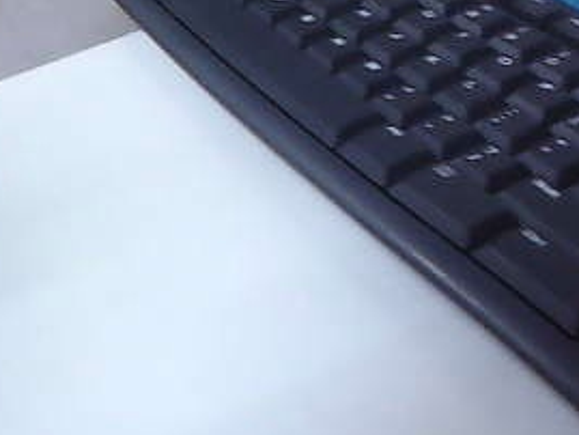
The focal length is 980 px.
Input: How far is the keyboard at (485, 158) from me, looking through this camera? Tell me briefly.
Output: In this image, the depth of the keyboard at (485, 158) is roughly 31.9 cm.
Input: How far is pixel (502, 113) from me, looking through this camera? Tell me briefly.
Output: In this image, the depth of pixel (502, 113) is roughly 33.6 cm.
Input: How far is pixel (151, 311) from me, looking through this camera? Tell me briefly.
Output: In this image, the depth of pixel (151, 311) is roughly 30.4 cm.
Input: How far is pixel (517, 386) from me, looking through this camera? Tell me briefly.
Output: In this image, the depth of pixel (517, 386) is roughly 28.9 cm.
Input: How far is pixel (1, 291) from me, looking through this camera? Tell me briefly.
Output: In this image, the depth of pixel (1, 291) is roughly 30.8 cm.
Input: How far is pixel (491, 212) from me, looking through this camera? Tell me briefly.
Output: In this image, the depth of pixel (491, 212) is roughly 30.2 cm.
